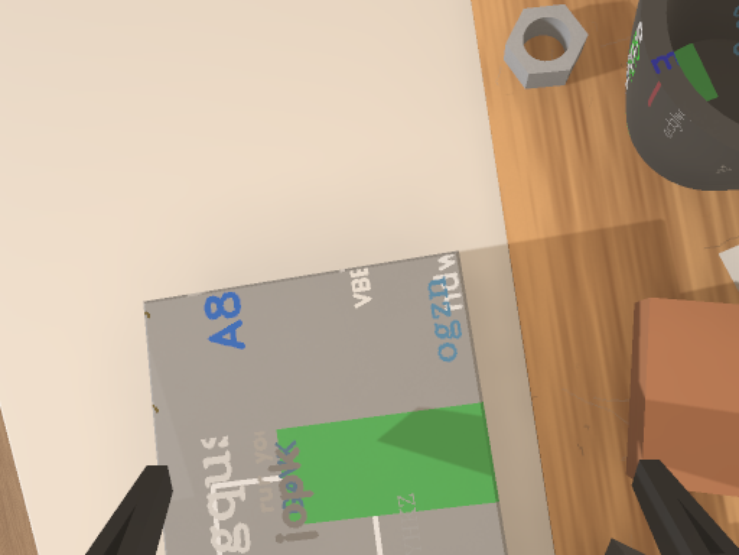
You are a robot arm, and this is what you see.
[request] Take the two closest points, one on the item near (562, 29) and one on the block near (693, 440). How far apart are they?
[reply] 65 millimeters
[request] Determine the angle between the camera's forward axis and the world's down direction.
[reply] 11°
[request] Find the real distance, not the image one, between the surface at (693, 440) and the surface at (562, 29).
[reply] 114 millimeters
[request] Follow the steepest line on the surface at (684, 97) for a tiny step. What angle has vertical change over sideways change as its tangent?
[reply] 0°
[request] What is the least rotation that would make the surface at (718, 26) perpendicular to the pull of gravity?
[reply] 77°
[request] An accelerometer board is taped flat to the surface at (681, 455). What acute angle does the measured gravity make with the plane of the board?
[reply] 90°
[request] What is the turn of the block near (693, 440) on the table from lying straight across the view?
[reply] 84°
